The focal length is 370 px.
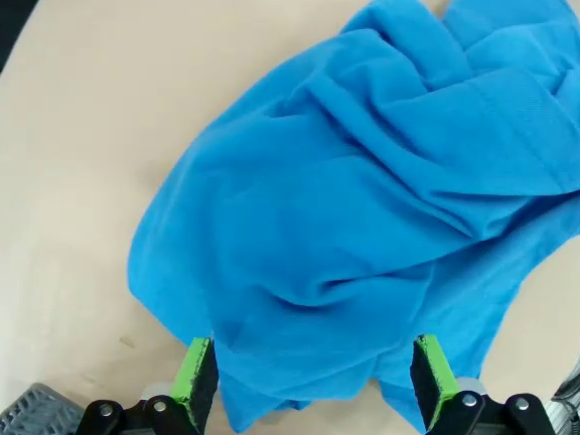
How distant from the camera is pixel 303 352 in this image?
0.161m

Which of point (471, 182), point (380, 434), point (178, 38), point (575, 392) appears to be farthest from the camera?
point (575, 392)

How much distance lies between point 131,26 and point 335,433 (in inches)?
13.77

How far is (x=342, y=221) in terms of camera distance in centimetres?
15.3

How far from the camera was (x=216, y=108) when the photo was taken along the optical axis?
0.735 ft

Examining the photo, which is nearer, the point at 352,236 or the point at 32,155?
the point at 352,236

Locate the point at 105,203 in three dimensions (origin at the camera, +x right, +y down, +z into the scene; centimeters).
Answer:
(-12.6, -1.0, 22.7)

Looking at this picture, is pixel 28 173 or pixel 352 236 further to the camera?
pixel 28 173

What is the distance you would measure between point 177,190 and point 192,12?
132 mm

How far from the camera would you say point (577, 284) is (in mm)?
266

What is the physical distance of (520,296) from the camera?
262mm

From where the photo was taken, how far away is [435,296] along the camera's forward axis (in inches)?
6.40

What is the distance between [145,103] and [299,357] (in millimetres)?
181

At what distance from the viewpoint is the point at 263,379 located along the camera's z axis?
0.171 m

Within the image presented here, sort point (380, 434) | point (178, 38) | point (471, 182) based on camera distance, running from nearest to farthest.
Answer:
point (471, 182) < point (178, 38) < point (380, 434)

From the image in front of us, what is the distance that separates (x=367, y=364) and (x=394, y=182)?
93 mm

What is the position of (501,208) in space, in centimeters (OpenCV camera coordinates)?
(9.5, -0.4, 14.6)

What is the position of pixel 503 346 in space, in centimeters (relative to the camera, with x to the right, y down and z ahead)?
(18.8, 11.4, 26.9)

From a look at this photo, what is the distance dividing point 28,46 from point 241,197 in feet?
0.714

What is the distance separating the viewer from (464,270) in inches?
6.25

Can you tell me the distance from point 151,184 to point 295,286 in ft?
0.427

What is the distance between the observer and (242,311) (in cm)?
16.4

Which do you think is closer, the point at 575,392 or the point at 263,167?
the point at 263,167
